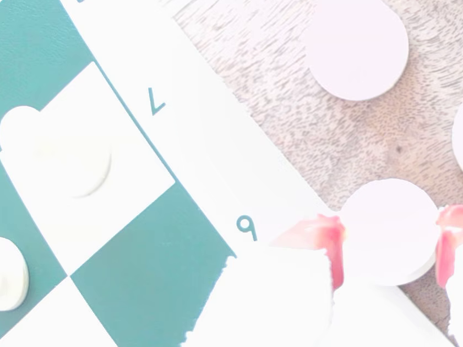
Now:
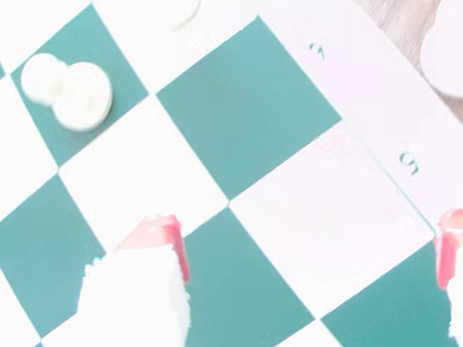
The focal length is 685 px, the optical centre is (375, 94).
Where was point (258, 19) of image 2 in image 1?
[177, 183]
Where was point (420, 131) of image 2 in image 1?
[377, 318]
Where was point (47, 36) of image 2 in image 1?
out of view
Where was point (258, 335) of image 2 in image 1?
out of view
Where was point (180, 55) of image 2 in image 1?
[95, 226]
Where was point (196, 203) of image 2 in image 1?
out of view
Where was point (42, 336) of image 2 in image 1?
out of view
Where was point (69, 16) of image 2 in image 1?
out of view
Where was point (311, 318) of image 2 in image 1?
out of view
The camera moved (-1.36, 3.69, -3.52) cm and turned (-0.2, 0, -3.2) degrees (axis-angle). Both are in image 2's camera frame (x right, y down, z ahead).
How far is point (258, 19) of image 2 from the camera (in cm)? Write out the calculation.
In image 1: (177, 183)
Lens distortion: too large to triangulate
Depth ~ 18.0 cm
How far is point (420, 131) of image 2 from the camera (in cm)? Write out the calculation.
In image 1: (377, 318)
Lens distortion: too large to triangulate
Depth ~ 17.1 cm
